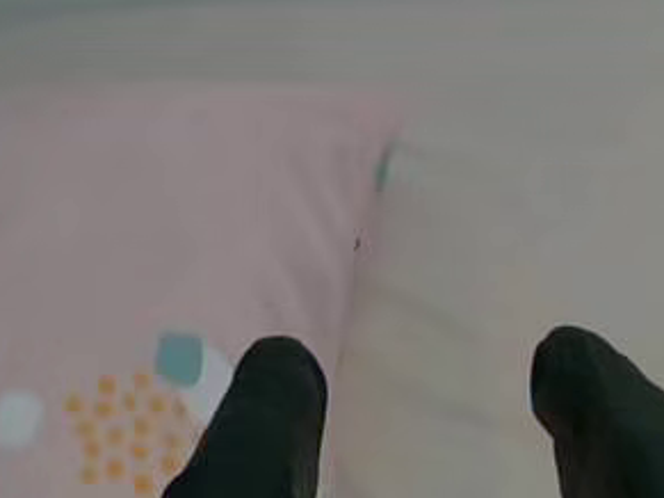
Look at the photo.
Prompt: So how far away from us is point 131,204 in this picture, in centimeters?
Response: 47.1 cm.

Prompt: Checking: how far is point 516,204 from my camera right now, in centimeters?
Response: 62.5 cm.

Prompt: does point 619,193 sit closer to the lens than point 165,412 does
Return a boolean.
Response: False

Prompt: Tell me the distance from the camera to point 512,179. I need it in centimeters.
Response: 64.3 cm.

Prompt: In terms of distance from the camera, does point 637,12 exceed point 535,199? Return a boolean.
Response: True

Prompt: Tell me the distance between point 535,199 and point 512,179. I need it in centimeters.
Response: 2.5 cm.

